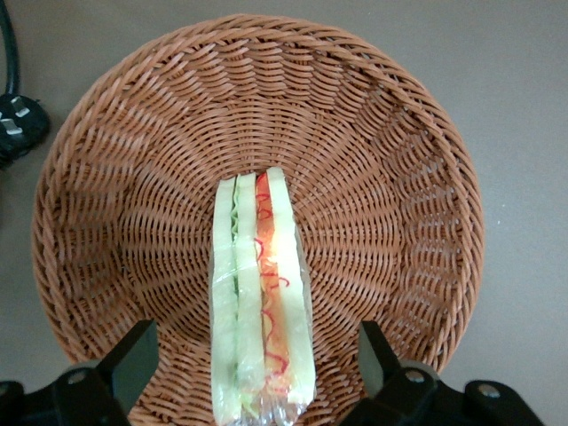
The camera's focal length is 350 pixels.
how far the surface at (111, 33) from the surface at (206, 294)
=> 21.2cm.
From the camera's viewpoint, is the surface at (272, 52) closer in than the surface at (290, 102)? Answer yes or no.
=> Yes.
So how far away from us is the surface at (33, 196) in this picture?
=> 27.0cm.
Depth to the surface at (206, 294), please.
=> 26.7cm.
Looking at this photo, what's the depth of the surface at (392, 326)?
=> 26.1cm.
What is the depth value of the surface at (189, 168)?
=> 25.4cm.
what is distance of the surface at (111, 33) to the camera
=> 25.9cm.
